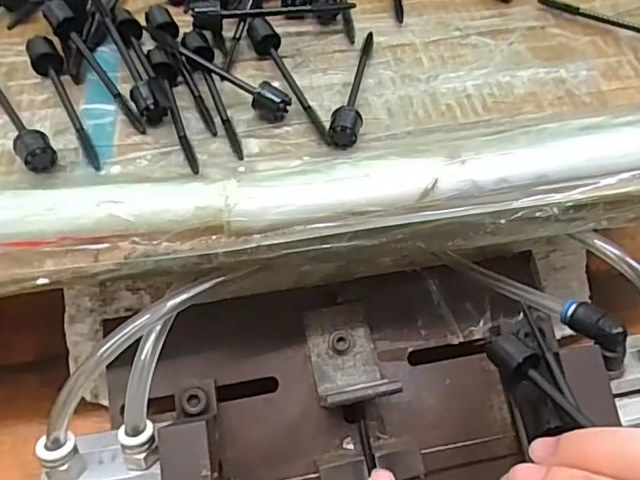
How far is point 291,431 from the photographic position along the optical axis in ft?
0.955

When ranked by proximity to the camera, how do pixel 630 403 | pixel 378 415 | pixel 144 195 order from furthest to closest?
pixel 378 415, pixel 630 403, pixel 144 195

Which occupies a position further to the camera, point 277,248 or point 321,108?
point 321,108

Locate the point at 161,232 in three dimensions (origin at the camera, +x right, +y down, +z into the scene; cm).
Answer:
(-6.6, -0.3, 22.9)

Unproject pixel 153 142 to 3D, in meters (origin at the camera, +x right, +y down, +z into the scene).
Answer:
(-0.081, -0.047, 0.268)

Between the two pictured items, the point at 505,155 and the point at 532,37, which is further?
the point at 532,37

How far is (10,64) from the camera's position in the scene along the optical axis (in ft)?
0.955

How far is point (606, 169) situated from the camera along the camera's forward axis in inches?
9.99

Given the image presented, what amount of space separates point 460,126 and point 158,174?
147 millimetres

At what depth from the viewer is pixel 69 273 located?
229 mm

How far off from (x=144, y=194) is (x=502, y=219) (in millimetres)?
159

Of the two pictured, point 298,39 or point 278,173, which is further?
point 298,39

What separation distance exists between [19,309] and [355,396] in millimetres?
244

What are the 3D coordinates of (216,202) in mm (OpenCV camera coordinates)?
(-43, -15, 229)

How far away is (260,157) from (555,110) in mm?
155

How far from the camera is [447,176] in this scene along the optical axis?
0.802 ft

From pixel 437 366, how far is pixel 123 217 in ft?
0.608

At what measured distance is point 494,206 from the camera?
24.9 centimetres

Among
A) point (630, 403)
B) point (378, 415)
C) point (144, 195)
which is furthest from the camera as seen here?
point (378, 415)

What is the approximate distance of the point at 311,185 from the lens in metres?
0.236

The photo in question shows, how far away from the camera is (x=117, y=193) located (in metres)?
0.230

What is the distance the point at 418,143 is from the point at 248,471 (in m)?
0.187

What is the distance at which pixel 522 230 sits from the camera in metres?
0.258
